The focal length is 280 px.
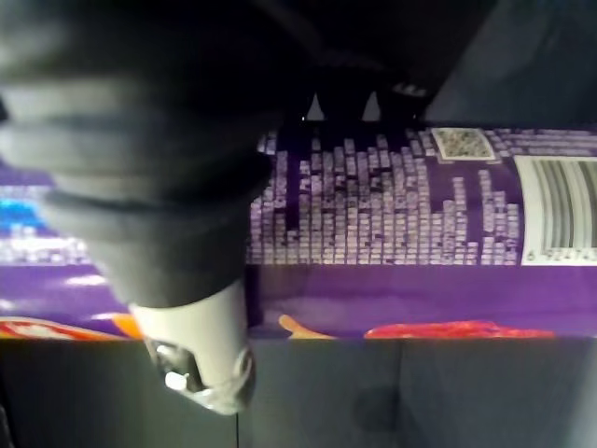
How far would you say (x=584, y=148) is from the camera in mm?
80

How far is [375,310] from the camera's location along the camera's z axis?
0.077 meters

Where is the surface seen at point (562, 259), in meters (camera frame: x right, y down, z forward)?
(0.071, 0.006, 0.073)

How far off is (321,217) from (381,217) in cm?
1.5

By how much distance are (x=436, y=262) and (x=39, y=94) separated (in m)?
0.086

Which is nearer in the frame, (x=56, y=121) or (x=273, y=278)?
(x=56, y=121)

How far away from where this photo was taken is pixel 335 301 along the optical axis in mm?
76

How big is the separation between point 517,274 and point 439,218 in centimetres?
2.7

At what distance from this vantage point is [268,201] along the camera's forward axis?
7.2 centimetres

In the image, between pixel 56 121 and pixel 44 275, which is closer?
pixel 56 121

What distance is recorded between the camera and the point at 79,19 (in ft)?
0.120

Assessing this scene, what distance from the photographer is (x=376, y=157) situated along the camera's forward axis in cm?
7.7

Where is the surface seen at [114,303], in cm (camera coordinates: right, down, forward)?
(-4.7, 1.8, 7.5)

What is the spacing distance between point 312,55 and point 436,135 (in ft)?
0.139

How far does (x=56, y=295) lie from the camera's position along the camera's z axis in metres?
0.074

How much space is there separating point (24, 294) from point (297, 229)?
7.3cm

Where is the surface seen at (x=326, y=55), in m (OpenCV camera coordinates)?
(0.010, -0.047, 0.074)

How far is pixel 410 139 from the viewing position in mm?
81

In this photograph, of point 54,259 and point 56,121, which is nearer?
point 56,121

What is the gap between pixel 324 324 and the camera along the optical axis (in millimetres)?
79
